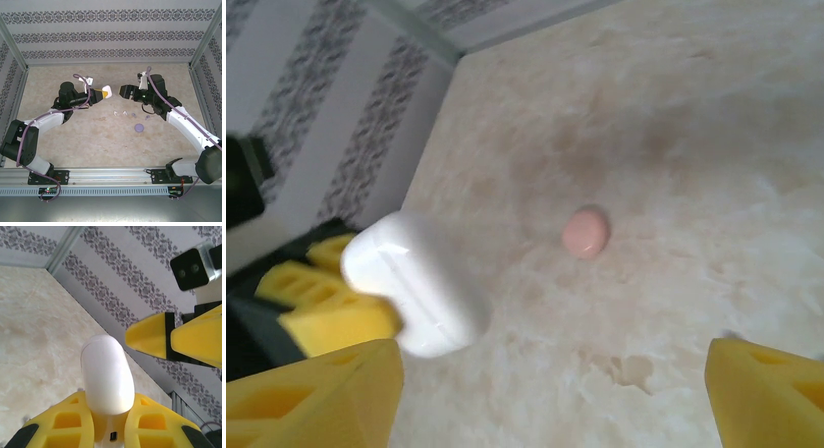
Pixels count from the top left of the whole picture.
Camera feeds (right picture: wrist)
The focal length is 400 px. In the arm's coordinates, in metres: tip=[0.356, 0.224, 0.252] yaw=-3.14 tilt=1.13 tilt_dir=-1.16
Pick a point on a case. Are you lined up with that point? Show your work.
Case: at (415, 280)
Where the gripper would land if it went straight down: (796, 406)
Offset right in the picture ≈ -0.061 m
Offset up in the picture ≈ 0.033 m
Picture right, in the arm's axes = (cos(yaw), sin(yaw)) = (cos(-3.14), sin(-3.14)) = (-1.000, -0.002)
Picture up, in the arm's axes = (-sin(yaw), cos(yaw)) = (0.002, -1.000)
Move = offset right × picture right + offset up × picture up = -0.061 × (-1.000, -0.002) + 0.033 × (0.002, -1.000) = (0.061, -0.033) m
Target = tip + move = (0.356, 0.224) + (0.061, -0.033) = (0.417, 0.191) m
Distance to move = √(0.061² + (-0.033)²) = 0.069 m
Lined up (within 0.02 m)? 0.069 ≥ 0.02, so no
